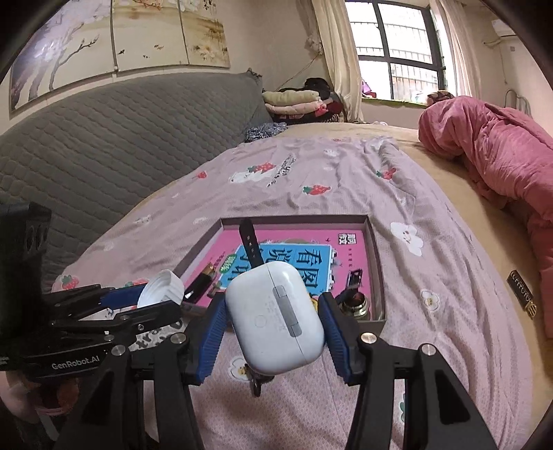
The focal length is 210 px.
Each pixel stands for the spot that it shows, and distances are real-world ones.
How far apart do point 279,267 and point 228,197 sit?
1.673ft

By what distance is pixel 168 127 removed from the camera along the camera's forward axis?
0.79 metres

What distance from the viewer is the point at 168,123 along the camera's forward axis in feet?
2.60

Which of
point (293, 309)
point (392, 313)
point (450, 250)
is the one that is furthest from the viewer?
point (450, 250)

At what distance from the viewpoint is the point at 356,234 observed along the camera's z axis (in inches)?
14.18

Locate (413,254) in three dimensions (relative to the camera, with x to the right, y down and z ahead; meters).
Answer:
(0.226, 0.021, 0.291)

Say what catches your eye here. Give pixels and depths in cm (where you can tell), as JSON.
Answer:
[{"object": "white earbud case", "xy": [277, 318], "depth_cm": 9.7}, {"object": "bedsheet", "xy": [455, 323]}]

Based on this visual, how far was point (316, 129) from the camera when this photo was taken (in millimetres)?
1322

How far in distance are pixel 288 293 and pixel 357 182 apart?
51.8 centimetres

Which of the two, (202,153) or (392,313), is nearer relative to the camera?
(392,313)

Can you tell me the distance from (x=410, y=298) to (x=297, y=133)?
1328 mm

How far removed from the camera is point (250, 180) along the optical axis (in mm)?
653

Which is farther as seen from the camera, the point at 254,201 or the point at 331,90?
the point at 331,90

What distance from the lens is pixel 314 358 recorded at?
91mm

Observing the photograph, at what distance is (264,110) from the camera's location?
1593 mm

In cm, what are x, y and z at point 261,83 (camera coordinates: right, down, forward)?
(-12.1, -146.8, 155.9)

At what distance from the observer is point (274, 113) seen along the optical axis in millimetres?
1685

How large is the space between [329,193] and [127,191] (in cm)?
71.5
